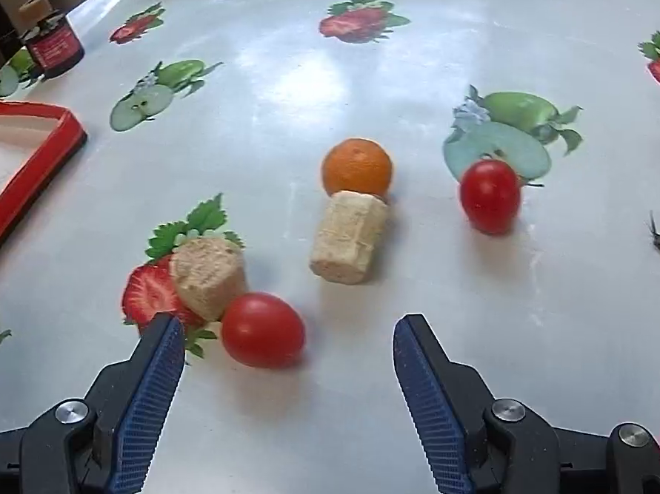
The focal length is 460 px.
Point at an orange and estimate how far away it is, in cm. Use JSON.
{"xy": [358, 165], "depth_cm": 21.1}
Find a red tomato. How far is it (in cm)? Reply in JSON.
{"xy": [259, 325], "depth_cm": 17.3}
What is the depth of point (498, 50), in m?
0.286
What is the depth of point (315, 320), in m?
0.195
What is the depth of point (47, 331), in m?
0.227
